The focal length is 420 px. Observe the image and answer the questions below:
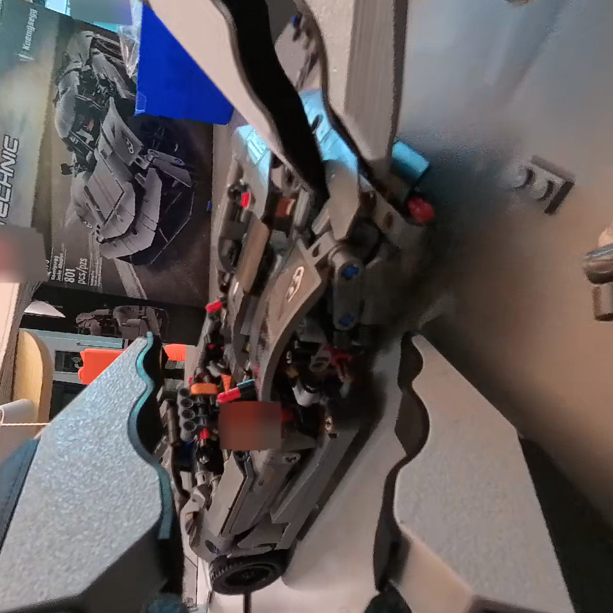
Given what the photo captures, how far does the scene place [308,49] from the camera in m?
0.31

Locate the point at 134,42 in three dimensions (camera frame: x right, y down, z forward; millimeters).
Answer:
(-168, -246, 446)

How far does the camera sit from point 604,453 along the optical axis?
9.2cm

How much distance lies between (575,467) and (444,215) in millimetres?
90

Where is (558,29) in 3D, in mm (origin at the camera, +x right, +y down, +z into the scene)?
(65, -69, 129)

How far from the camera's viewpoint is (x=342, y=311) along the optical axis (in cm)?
13.0

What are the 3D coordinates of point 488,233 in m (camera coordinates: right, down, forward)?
(0.054, -0.020, 0.136)

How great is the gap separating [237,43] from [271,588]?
0.882 feet

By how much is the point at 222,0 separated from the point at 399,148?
0.07m

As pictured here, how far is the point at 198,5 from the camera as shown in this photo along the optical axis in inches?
4.59

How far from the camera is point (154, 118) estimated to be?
600 millimetres

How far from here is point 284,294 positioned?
13.4cm

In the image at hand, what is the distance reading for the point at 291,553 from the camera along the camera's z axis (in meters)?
0.22

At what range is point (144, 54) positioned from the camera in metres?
0.44

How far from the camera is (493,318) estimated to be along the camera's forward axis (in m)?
0.13
